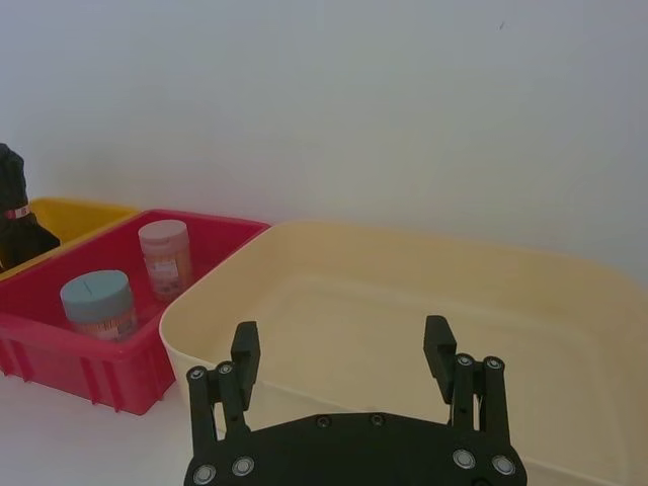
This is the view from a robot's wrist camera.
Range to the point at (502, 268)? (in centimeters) 41.5 cm
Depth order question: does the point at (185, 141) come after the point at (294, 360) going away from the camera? yep
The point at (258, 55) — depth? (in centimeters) 41.5 cm
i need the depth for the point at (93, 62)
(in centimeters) 46.7 cm
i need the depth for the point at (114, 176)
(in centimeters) 52.7 cm
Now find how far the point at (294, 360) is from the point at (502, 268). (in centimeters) 23.5 cm
